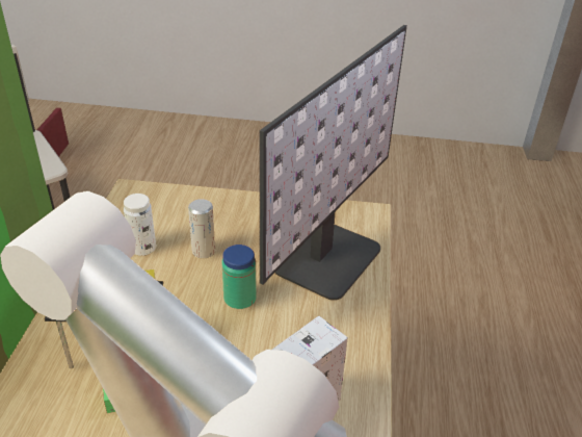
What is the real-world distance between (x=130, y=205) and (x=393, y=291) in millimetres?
1530

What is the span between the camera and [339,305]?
1.309 metres

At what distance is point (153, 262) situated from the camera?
1392mm

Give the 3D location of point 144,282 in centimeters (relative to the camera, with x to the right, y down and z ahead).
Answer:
(-16.6, 7.3, 70.4)

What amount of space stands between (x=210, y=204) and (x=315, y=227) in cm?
23.8

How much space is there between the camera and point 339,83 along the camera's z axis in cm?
113.2

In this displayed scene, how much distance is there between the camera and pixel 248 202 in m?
1.580

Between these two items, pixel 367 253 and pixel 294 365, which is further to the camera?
pixel 367 253

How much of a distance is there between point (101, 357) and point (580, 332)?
217.5 cm

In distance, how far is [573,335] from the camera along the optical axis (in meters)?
2.465

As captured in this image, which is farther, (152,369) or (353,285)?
(353,285)

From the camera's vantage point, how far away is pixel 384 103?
135.9 centimetres

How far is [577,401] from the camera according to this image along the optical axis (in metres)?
2.231

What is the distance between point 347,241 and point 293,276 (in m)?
0.172

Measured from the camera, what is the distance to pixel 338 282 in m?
1.348

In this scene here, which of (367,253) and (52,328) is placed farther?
(367,253)

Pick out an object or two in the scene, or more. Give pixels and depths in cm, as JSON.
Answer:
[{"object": "jar", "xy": [140, 223], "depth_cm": 134.6}, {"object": "monitor", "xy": [326, 172], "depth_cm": 122.6}, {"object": "can", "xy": [202, 228], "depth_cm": 134.9}]

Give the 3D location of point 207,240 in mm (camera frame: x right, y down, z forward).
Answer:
(-185, 49, 1375)
